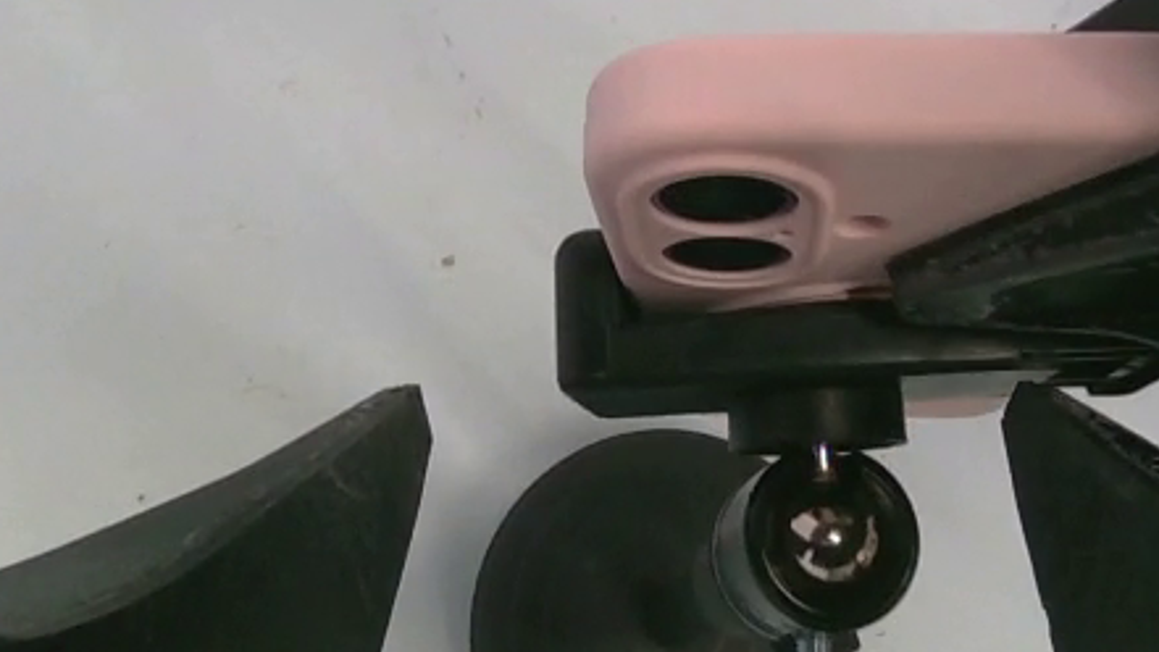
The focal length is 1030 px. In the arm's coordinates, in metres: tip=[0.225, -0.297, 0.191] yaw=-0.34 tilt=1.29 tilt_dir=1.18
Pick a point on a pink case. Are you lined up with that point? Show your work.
Pink case: pixel (802, 156)
Spot straight below the gripper: (713, 385)
Gap right in the picture ~ 0.002 m
Gap up in the picture ~ 0.010 m
Picture right, in the arm's axes = (cos(yaw), sin(yaw)) = (cos(-0.34), sin(-0.34)) = (0.943, -0.333)
Picture up, in the arm's axes = (-sin(yaw), cos(yaw)) = (0.333, 0.943)
Move = gap right * picture right + gap up * picture up = 0.002 * (0.943, -0.333) + 0.010 * (0.333, 0.943) = (0.005, 0.009) m
New position = tip + move = (0.225, -0.297) + (0.005, 0.009) = (0.230, -0.288) m
Length of the move = sqrt(0.005**2 + 0.009**2) = 0.010 m
Lined up (within 0.02 m)? 0.010 < 0.02, so yes
